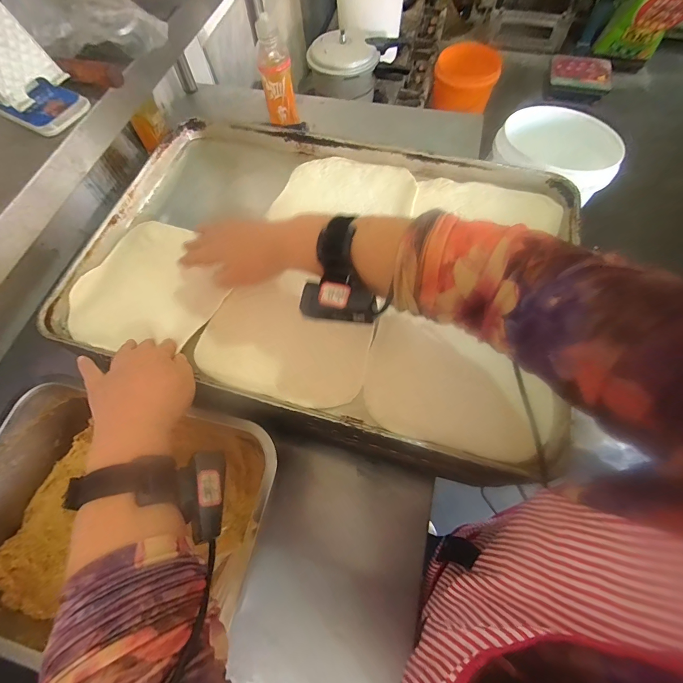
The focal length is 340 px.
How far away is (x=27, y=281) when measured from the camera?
0.667m

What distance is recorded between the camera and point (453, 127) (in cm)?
78.9

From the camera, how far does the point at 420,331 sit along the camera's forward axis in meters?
0.396

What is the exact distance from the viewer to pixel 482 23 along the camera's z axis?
82.43 inches

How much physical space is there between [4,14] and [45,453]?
1.704ft

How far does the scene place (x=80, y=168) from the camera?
1.393ft

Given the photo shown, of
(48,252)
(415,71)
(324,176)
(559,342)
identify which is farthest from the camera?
(415,71)

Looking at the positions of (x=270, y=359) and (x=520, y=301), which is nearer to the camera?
(x=520, y=301)

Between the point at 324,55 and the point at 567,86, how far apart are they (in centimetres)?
157.5

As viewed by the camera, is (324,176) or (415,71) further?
(415,71)

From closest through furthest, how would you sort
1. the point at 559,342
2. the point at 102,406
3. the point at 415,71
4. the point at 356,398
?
the point at 559,342 → the point at 102,406 → the point at 356,398 → the point at 415,71

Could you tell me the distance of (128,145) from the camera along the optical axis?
0.828 meters

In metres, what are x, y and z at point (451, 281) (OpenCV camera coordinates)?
(0.087, -0.047, 0.267)

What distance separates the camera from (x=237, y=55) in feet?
3.685

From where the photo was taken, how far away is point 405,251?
0.270 metres

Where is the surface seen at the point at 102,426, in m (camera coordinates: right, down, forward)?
(-0.193, 0.069, 0.277)

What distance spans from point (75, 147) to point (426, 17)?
224.2 centimetres

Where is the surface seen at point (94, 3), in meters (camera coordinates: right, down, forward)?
(-0.310, -0.426, 0.427)

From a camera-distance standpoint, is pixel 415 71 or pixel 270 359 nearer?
pixel 270 359

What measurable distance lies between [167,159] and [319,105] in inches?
21.86

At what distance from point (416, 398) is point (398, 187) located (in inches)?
12.02

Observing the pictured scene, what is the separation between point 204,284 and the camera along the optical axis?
42.9 cm

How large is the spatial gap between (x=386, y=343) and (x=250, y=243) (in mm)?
181
